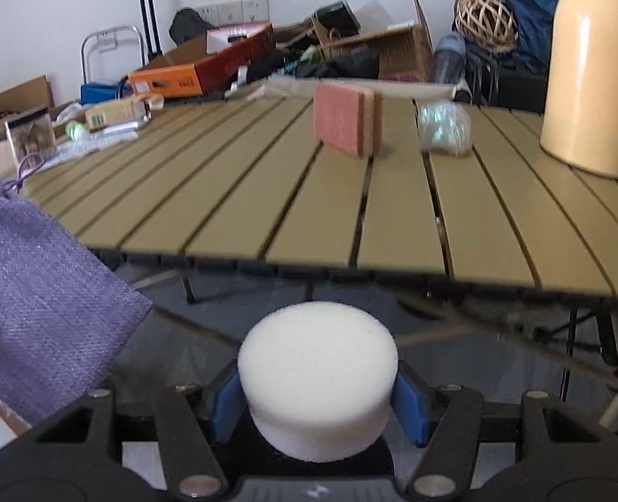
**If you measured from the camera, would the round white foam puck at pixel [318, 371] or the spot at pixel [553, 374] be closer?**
the round white foam puck at pixel [318, 371]

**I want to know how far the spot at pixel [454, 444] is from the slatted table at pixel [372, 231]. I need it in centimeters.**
22.0cm

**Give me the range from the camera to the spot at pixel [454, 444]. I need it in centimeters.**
6.5cm

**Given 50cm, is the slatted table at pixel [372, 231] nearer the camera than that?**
yep

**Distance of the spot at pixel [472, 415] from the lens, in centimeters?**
7.6cm

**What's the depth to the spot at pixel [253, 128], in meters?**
0.547m

